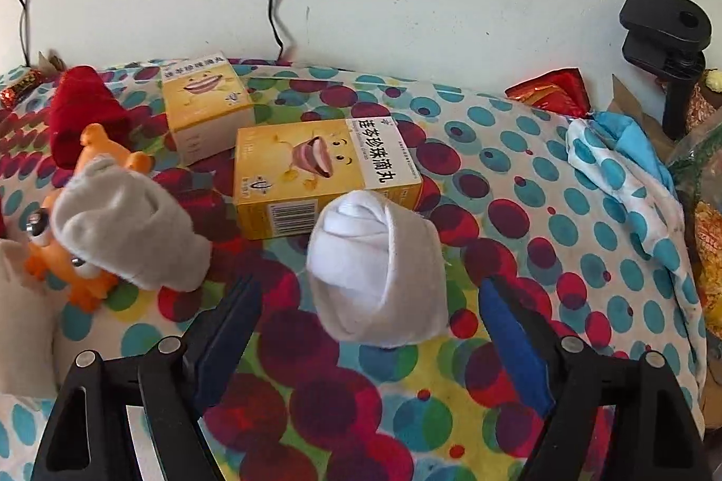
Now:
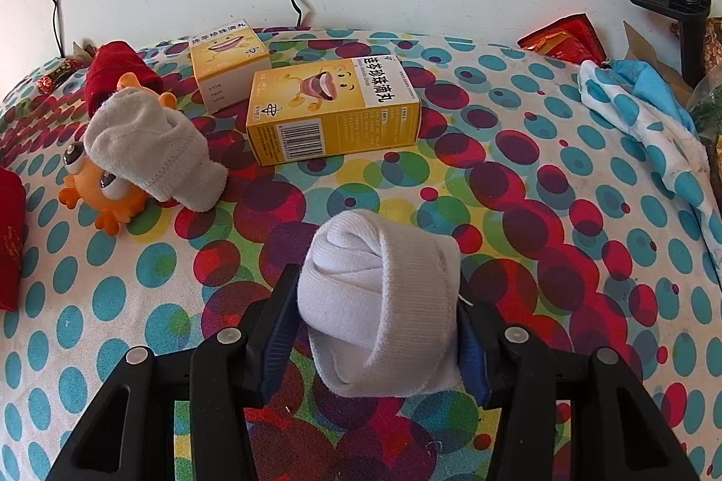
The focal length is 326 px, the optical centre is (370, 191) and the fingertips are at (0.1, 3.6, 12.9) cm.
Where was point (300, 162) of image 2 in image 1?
[290, 237]
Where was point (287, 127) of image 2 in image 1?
[280, 207]
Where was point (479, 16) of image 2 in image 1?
[470, 63]
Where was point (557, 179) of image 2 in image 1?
[546, 252]
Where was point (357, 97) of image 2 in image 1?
[355, 175]
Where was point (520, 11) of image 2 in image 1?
[512, 61]
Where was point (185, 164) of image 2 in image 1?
[170, 253]
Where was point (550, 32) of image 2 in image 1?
[540, 84]
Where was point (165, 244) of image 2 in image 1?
[149, 325]
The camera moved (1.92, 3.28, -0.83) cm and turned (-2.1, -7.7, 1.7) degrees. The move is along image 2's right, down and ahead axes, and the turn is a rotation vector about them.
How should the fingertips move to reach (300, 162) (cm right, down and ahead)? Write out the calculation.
Same point in image 1: (290, 237)
Lens distortion: small
Corrected for the turn = (290, 237) rotated by (2.1, 7.7, -1.7) degrees = (337, 226)
Shift in y = 226 - 162 = 64 px
Pixels from centre = 226 - 191 = 35 px
Depth = (focal length * move down - pixels from centre * move ahead) / shift = (326 * 3.28 - 35 * (-0.83)) / 64 = (1069.28 - (-29.05)) / 64 = 1098.33 / 64 = 17.2 cm
Right of the camera = (x - centre x) * depth / focal length = (300 - 370) * 17.2 / 326 = -3.7 cm
Down from the camera = (y - centre y) * depth / focal length = (162 - 191) * 17.2 / 326 = -1.5 cm
From the fingertips = (right, down, depth) - fingertips = (-3.7, -1.5, 17.2) - (0.1, 3.6, 12.9) = (-3.8, -5.1, 4.3) cm
Would the fingertips close on that exact spot? no
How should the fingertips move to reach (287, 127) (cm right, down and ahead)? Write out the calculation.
Same point in image 1: (280, 207)
Lens distortion: small
Corrected for the turn = (280, 207) rotated by (2.1, 7.7, -1.7) degrees = (326, 197)
Shift in y = 197 - 127 = 70 px
Pixels from centre = 197 - 191 = 6 px
Depth = (focal length * move down - pixels from centre * move ahead) / shift = (326 * 3.28 - 6 * (-0.83)) / 70 = (1069.28 - (-4.98)) / 70 = 1074.26 / 70 = 15.3 cm
Right of the camera = (x - centre x) * depth / focal length = (287 - 370) * 15.3 / 326 = -3.9 cm
Down from the camera = (y - centre y) * depth / focal length = (127 - 191) * 15.3 / 326 = -3.0 cm
From the fingertips = (right, down, depth) - fingertips = (-3.9, -3.0, 15.3) - (0.1, 3.6, 12.9) = (-4.0, -6.6, 2.4) cm
Would the fingertips close on that exact spot? no
